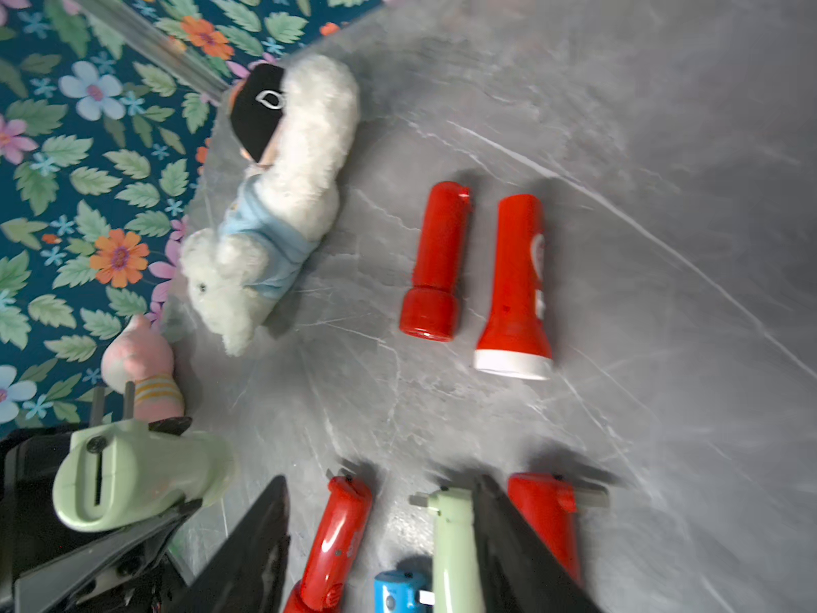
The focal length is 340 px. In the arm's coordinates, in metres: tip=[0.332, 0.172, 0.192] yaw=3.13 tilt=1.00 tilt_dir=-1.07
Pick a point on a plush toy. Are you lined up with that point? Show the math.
Plush toy: pixel (292, 116)
Going straight down, the gripper lands at: (539, 462)
Gap right in the picture ≈ -0.125 m
Gap up in the picture ≈ 0.250 m
Picture right, in the arm's axes = (cos(yaw), sin(yaw)) = (cos(3.13), sin(3.13)) = (-1.000, 0.012)
Picture up, in the arm's axes = (-sin(yaw), cos(yaw)) = (-0.012, -1.000)
Move = gap right × picture right + gap up × picture up = -0.125 × (-1.000, 0.012) + 0.250 × (-0.012, -1.000) = (0.122, -0.252) m
New position = tip + move = (0.332, 0.172) + (0.122, -0.252) = (0.454, -0.080) m
Length of the move = √(0.122² + (-0.252)²) = 0.280 m
Lined up (within 0.02 m)? 0.280 ≥ 0.02, so no
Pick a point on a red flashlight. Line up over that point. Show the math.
Red flashlight: pixel (514, 352)
Going straight down, the gripper lands at: (539, 462)
Gap right in the picture ≈ 0.006 m (measured parallel to the ground, though from here the point appears left of the landing spot)
Gap up in the picture ≈ 0.059 m
Picture right, in the arm's axes = (cos(yaw), sin(yaw)) = (cos(3.13), sin(3.13)) = (-1.000, 0.012)
Picture up, in the arm's axes = (-sin(yaw), cos(yaw)) = (-0.012, -1.000)
Move = gap right × picture right + gap up × picture up = 0.006 × (-1.000, 0.012) + 0.059 × (-0.012, -1.000) = (-0.007, -0.059) m
New position = tip + move = (0.332, 0.172) + (-0.007, -0.059) = (0.325, 0.113) m
Length of the move = √((-0.007)² + (-0.059)²) = 0.059 m
Lined up already (within 0.02 m)? 0.059 ≥ 0.02, so no
